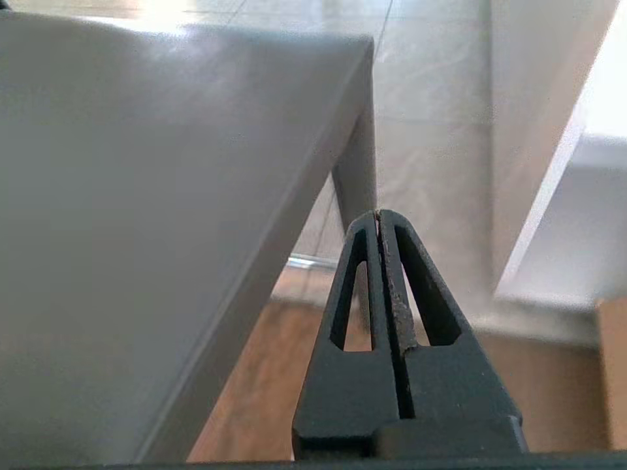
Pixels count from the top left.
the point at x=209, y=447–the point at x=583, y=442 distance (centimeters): 62.1
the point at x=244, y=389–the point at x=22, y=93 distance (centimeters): 59.0
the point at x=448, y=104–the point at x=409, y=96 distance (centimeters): 12.1
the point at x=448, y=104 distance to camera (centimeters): 122.3
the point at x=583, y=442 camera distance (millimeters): 646
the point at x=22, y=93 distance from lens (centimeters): 33.8
